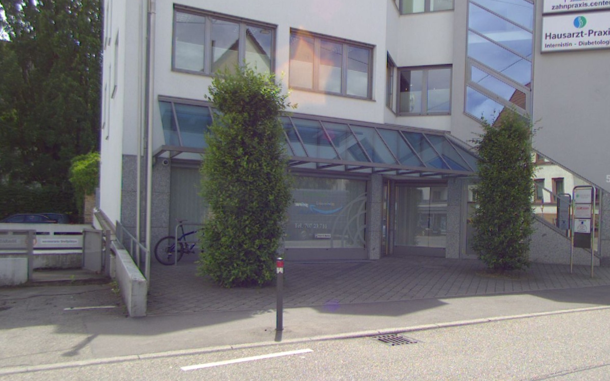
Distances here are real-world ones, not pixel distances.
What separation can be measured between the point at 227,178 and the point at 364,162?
179 inches

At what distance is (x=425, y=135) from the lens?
50.6 feet

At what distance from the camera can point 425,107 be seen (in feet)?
54.2

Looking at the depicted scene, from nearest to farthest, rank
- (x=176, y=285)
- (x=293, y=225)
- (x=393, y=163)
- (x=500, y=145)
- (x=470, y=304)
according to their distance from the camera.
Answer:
(x=470, y=304) → (x=176, y=285) → (x=500, y=145) → (x=393, y=163) → (x=293, y=225)

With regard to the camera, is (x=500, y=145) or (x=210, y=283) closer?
(x=210, y=283)

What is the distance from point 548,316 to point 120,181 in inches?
368

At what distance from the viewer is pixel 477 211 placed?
12269 millimetres

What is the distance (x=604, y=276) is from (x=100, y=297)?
1117cm

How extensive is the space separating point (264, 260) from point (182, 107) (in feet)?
17.3

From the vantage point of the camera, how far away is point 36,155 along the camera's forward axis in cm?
3634

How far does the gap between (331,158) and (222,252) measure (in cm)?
414

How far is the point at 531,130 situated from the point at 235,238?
10.1 metres

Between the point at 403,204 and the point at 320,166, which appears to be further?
the point at 403,204

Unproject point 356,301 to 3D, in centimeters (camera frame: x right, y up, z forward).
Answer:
(83, -172, 799)

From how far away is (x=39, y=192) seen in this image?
35.1 metres

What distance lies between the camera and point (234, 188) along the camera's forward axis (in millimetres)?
9218

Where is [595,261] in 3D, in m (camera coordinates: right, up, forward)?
(8.18, -1.93, 13.74)

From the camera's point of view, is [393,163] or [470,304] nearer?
[470,304]

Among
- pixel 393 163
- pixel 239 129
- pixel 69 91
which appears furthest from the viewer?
pixel 69 91

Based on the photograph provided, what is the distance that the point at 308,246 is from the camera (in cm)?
1395

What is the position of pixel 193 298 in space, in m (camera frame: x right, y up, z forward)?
(-1.68, -1.58, 7.68)

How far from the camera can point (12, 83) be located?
3984cm

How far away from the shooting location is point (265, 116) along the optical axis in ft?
31.7
